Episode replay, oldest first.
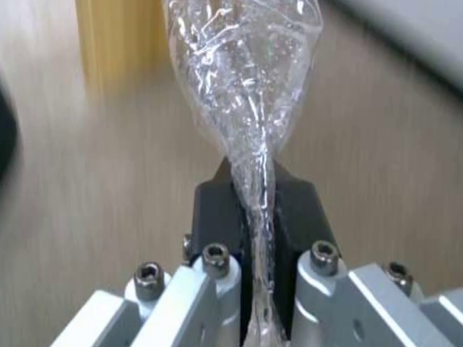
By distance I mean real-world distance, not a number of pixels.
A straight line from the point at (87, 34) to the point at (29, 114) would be 12.8 cm long.
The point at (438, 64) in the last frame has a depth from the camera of 78.6 cm.
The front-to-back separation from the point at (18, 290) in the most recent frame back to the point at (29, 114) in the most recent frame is 13.2 cm.
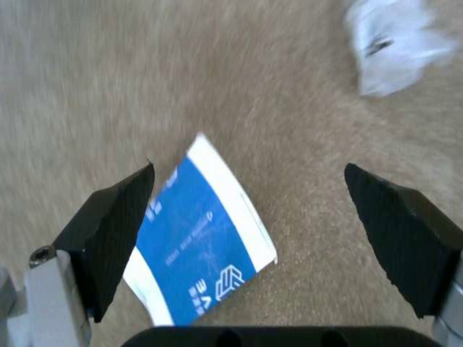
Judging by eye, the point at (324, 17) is 33.0 cm from the camera.
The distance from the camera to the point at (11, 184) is 30.2 cm.
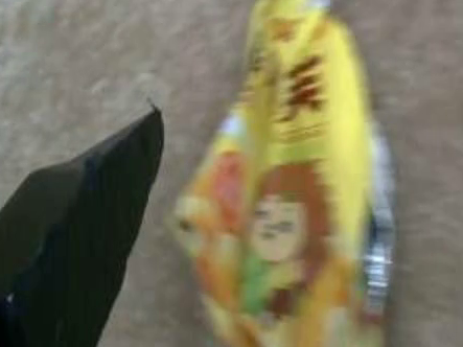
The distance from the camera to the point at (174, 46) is 23.0 cm.
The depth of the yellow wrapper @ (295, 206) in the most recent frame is 16.9 cm.
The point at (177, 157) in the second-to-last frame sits 29.4 cm from the camera.
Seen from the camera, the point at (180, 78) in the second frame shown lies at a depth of 32.3 cm.
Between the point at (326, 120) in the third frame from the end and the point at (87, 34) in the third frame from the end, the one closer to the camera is the point at (87, 34) in the third frame from the end.
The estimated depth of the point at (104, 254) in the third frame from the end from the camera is 40.6 cm.
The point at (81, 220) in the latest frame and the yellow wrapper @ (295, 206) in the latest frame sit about 8.7 cm from each other.
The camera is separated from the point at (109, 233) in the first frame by 42.2 cm.
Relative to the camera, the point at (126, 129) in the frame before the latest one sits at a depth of 31.0 cm.
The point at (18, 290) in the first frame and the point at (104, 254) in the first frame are 9.8 cm apart.
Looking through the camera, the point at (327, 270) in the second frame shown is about 25.0 cm away.
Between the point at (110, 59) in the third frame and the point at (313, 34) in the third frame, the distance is 10.0 cm.
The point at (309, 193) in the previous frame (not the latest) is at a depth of 27.1 cm.
